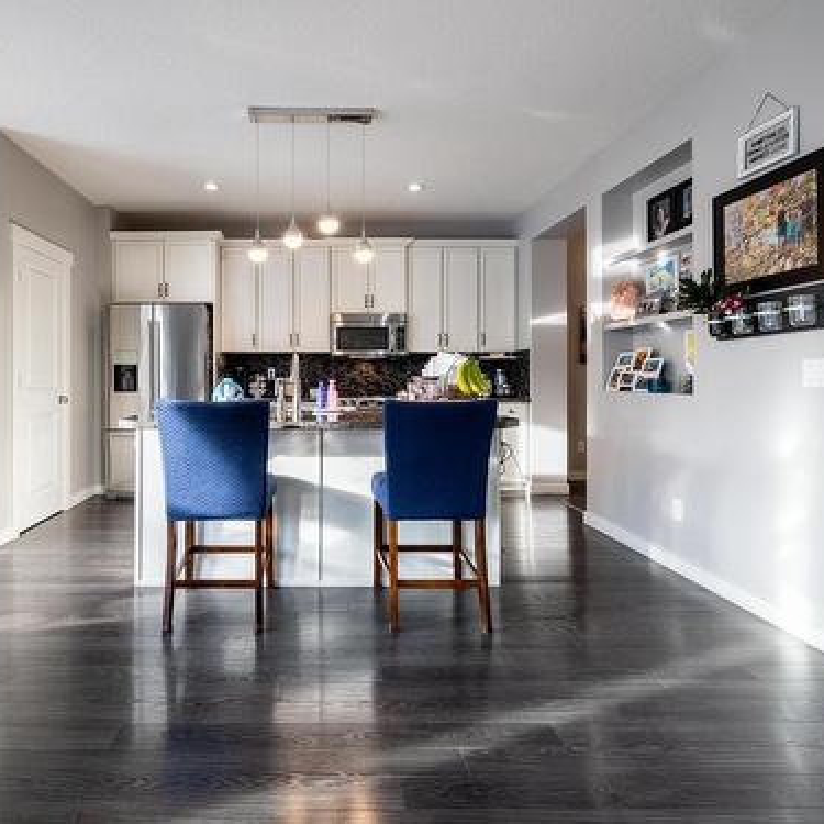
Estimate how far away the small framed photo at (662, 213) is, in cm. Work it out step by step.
Edge pixels: (660, 193), (660, 238)
Real span ≈ 28.2 cm
Span in pixels = 238 - 193 = 45 px
Focal length ≈ 730 px
Distance = focal length * real span / span in pixels = 730 * 28.2 / 45 = 457.5 cm
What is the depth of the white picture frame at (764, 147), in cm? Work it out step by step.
Edge pixels: (797, 107), (738, 178)
Real span ≈ 39.9 cm
Span in pixels = sqrt((797 - 738)^2 + (178 - 107)^2) = 92 px
Distance = focal length * real span / span in pixels = 730 * 39.9 / 92 = 316.6 cm
